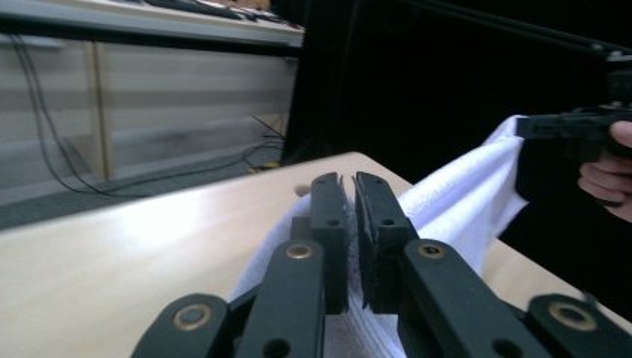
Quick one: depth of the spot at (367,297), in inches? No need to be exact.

3 inches

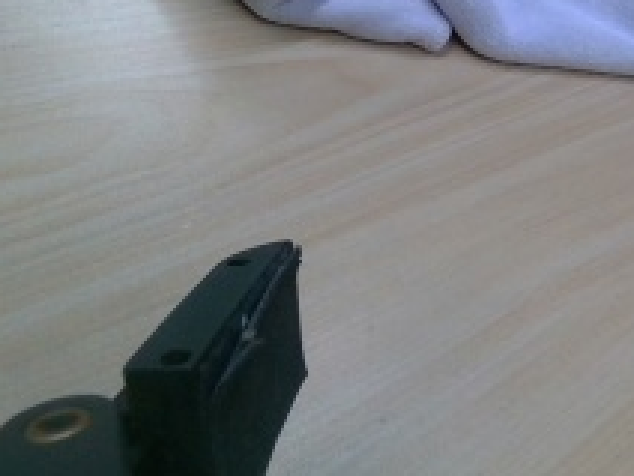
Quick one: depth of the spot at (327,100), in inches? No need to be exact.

9 inches

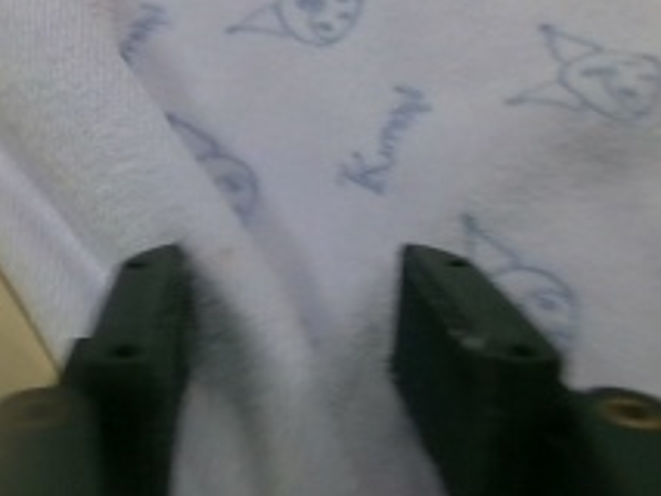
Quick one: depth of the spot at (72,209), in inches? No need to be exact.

4 inches

